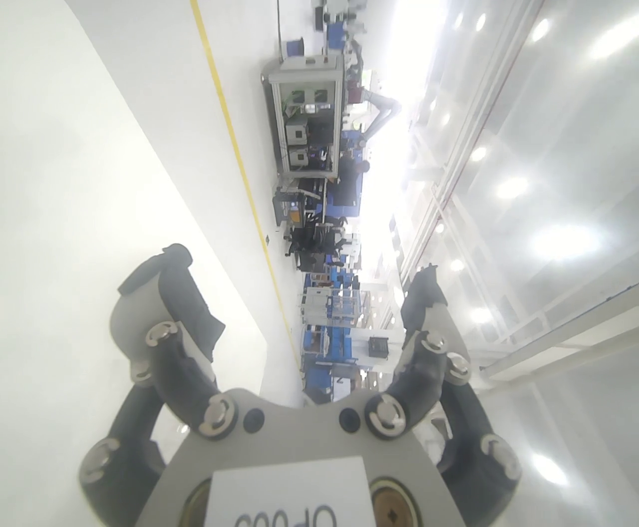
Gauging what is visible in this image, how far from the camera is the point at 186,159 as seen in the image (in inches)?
55.00

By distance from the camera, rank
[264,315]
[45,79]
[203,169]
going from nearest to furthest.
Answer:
[45,79] < [203,169] < [264,315]

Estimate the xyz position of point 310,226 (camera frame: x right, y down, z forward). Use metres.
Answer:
(0.049, -0.588, 3.729)

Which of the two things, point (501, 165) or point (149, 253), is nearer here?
point (149, 253)

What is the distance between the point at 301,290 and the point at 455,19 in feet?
19.762

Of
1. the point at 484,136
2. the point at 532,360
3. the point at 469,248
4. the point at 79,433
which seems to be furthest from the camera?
the point at 469,248

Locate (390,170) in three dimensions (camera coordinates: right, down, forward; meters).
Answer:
(1.993, -2.187, 5.328)

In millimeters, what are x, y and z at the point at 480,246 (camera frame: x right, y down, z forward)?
(3841, -333, 4944)

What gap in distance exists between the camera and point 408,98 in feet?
14.655

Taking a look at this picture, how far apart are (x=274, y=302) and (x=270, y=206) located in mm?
1422

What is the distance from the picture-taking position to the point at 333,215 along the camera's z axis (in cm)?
368.4

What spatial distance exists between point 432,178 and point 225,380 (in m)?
6.478

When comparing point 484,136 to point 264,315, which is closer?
point 264,315

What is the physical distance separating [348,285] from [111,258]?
246.76 inches

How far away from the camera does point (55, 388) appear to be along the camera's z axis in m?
0.212

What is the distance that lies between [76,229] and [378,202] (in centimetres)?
614.6

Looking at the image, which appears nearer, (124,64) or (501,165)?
(124,64)

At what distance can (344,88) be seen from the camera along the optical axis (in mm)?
2615

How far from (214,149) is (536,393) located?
6511mm

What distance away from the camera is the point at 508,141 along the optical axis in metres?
4.130

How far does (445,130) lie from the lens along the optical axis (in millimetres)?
5160

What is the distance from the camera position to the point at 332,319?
5812 millimetres

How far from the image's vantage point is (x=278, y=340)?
12.169ft
